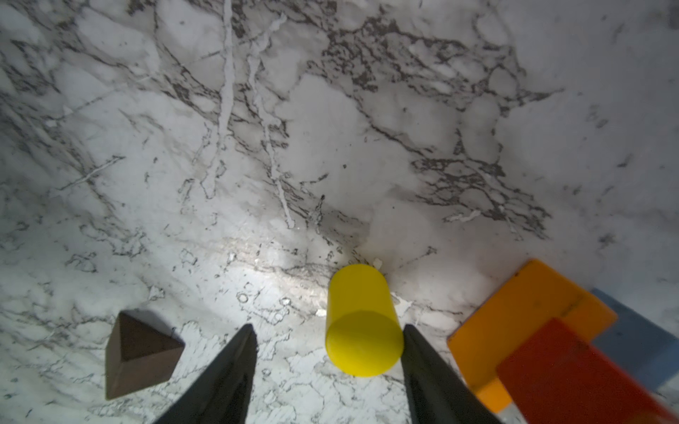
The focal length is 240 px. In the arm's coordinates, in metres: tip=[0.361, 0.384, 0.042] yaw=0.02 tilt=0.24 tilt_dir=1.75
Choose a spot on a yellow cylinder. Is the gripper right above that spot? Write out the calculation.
Yellow cylinder: at (361, 330)
Where the gripper would land: (327, 339)
Gap right in the picture: about 0.013 m
Gap up in the picture: about 0.010 m
Picture right, in the arm's axes = (cos(yaw), sin(yaw)) = (cos(0.02), sin(0.02)) = (1.000, 0.020)
Picture up, in the arm's axes = (-sin(yaw), cos(yaw)) = (-0.020, 1.000)
Move = gap right * picture right + gap up * picture up = 0.013 * (1.000, 0.020) + 0.010 * (-0.020, 1.000) = (0.013, 0.010) m
Goal = tip + move = (0.361, 0.384) + (0.013, 0.010) = (0.374, 0.394) m
Length of the move = sqrt(0.013^2 + 0.010^2) = 0.016 m
Lined up (within 0.02 m)? 0.016 < 0.02, so yes
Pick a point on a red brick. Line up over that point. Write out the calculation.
Red brick: at (573, 370)
Where the gripper would land: (327, 339)
Gap right in the picture: about 0.074 m
Gap up in the picture: about 0.010 m (measured in the arm's xy plane; from this camera angle, the point appears below the landing spot)
Picture right, in the arm's axes = (cos(yaw), sin(yaw)) = (cos(0.02), sin(0.02)) = (1.000, 0.020)
Picture up, in the arm's axes = (-sin(yaw), cos(yaw)) = (-0.020, 1.000)
Move = gap right * picture right + gap up * picture up = 0.074 * (1.000, 0.020) + 0.010 * (-0.020, 1.000) = (0.074, 0.011) m
Goal = tip + move = (0.361, 0.384) + (0.074, 0.011) = (0.435, 0.395) m
Length of the move = sqrt(0.074^2 + 0.011^2) = 0.075 m
Lined up already (within 0.02 m)? 0.075 >= 0.02, so no
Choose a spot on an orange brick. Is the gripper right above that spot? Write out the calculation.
Orange brick: at (522, 315)
Where the gripper would land: (327, 339)
Gap right in the picture: about 0.080 m
Gap up in the picture: about 0.006 m
Picture right, in the arm's axes = (cos(yaw), sin(yaw)) = (cos(0.02), sin(0.02)) = (1.000, 0.020)
Picture up, in the arm's axes = (-sin(yaw), cos(yaw)) = (-0.020, 1.000)
Move = gap right * picture right + gap up * picture up = 0.080 * (1.000, 0.020) + 0.006 * (-0.020, 1.000) = (0.080, 0.008) m
Goal = tip + move = (0.361, 0.384) + (0.080, 0.008) = (0.441, 0.392) m
Length of the move = sqrt(0.080^2 + 0.008^2) = 0.080 m
Lined up (within 0.02 m)? 0.080 >= 0.02, so no
